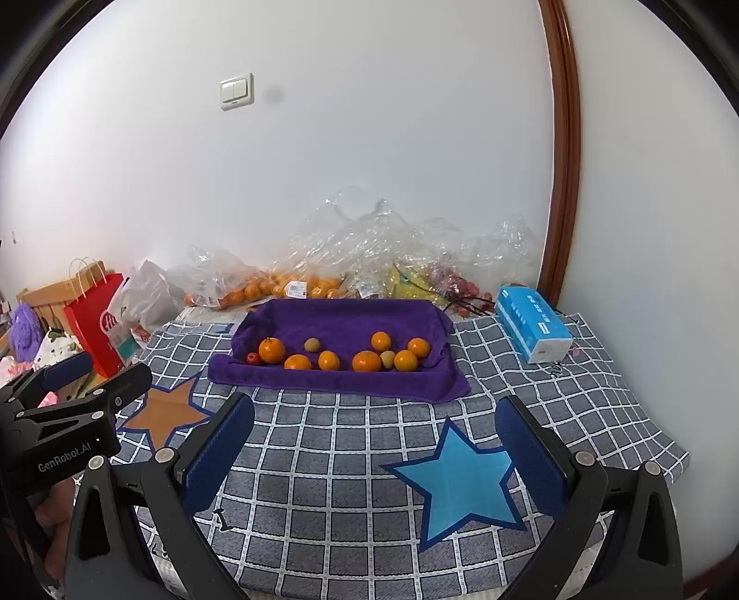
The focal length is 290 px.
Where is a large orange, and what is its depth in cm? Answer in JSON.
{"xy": [365, 361], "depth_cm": 41.0}
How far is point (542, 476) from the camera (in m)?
0.067
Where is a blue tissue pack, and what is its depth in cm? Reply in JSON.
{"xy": [540, 336], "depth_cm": 39.4}
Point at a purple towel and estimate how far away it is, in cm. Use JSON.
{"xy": [345, 326], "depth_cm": 53.5}
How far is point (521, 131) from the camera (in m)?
0.514
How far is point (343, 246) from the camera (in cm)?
62.2
